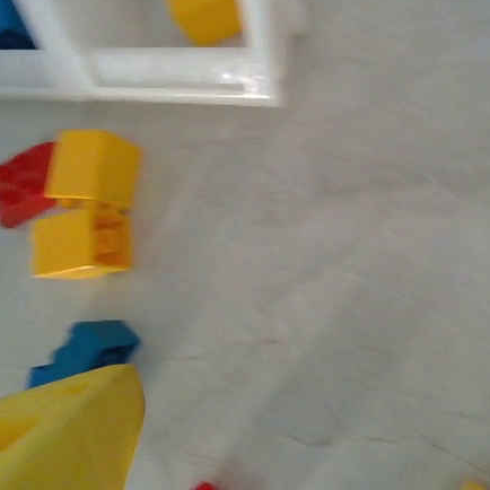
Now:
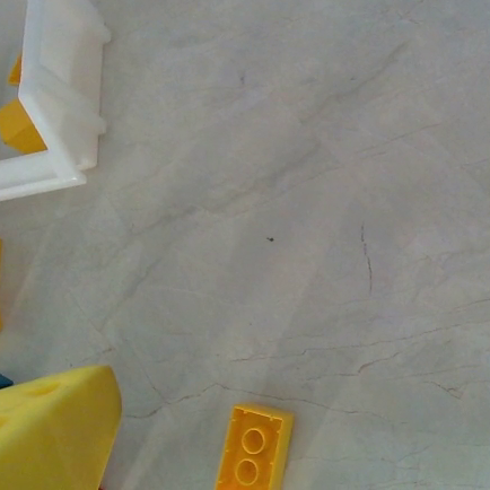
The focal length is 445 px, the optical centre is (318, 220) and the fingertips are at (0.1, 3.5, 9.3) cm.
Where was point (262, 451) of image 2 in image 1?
out of view
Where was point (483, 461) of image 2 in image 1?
out of view
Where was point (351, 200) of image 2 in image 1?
out of view
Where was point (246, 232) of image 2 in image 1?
out of view
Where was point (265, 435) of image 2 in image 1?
out of view
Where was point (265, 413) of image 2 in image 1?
out of view
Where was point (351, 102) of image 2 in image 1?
out of view
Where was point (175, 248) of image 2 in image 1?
[387, 229]
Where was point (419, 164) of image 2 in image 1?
out of view
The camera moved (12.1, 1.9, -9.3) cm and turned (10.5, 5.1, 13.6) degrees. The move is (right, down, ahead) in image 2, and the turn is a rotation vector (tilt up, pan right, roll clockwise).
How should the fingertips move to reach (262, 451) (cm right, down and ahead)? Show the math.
In image 1: out of view, so can't triangulate
Estimated depth ≈ 24.3 cm
Right of the camera = (x - centre x) * depth / focal length = (262 - 318) * 24.3 / 445 = -3.1 cm
Down from the camera = (y - centre y) * depth / focal length = (451 - 220) * 24.3 / 445 = 12.6 cm
From the fingertips = (right, down, depth) - fingertips = (-3.1, 12.6, 24.3) - (0.1, 3.5, 9.3) = (-3.2, 9.1, 15.0) cm
Is that point where the fingertips would close? no
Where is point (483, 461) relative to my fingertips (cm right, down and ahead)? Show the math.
In image 1: out of view, so can't triangulate
Estimated depth ≈ 23.4 cm
Right of the camera ≈ 8.8 cm
Down from the camera ≈ 12.8 cm
From the fingertips = (right, down, depth) - fingertips = (8.8, 12.8, 23.4) - (0.1, 3.5, 9.3) = (8.7, 9.3, 14.1) cm
Is that point where the fingertips would close? no
